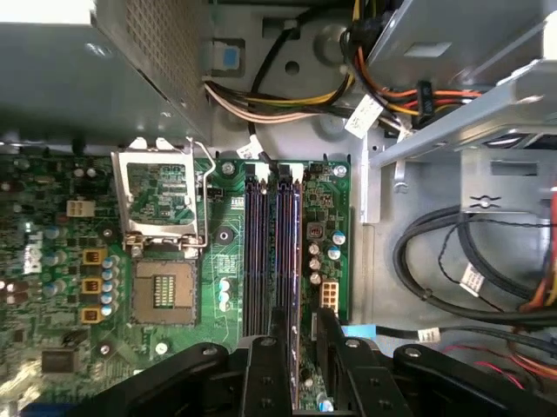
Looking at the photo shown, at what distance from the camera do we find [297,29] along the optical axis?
232 mm

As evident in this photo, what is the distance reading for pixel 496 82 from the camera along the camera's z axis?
0.206 m

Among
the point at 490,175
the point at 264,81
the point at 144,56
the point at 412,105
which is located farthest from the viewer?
the point at 264,81

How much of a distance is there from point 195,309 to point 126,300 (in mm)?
45

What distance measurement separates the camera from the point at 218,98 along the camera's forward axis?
20.9cm

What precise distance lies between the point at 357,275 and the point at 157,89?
0.172 metres

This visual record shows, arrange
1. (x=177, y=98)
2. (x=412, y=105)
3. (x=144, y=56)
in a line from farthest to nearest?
1. (x=412, y=105)
2. (x=177, y=98)
3. (x=144, y=56)

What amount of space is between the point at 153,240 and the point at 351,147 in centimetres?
14.3

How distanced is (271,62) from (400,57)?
91 millimetres

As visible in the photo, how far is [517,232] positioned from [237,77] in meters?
0.218

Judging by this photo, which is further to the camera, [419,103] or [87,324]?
[87,324]

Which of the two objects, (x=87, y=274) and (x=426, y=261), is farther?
(x=426, y=261)

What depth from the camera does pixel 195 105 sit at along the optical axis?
0.605ft

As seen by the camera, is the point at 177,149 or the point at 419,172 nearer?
the point at 177,149

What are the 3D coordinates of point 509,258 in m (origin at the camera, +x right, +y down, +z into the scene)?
(0.159, 0.032, 0.234)

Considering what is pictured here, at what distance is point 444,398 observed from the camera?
9.4 cm

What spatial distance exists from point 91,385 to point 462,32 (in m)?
0.287

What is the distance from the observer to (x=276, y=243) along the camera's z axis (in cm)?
21.6

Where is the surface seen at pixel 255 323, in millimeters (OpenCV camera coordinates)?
(-15, 70, 215)

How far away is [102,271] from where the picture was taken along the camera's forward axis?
0.217 meters

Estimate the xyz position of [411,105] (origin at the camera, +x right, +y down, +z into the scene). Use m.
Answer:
(0.079, -0.063, 0.203)

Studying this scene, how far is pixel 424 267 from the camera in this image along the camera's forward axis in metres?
0.240

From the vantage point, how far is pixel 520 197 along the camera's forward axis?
18.1 cm
